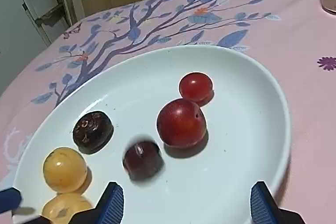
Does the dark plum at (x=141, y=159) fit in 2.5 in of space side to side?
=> Yes.
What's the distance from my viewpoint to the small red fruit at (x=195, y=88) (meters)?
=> 0.250 m.
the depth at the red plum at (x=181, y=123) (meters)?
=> 0.205 m.
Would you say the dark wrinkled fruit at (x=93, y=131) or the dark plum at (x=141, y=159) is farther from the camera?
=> The dark wrinkled fruit.
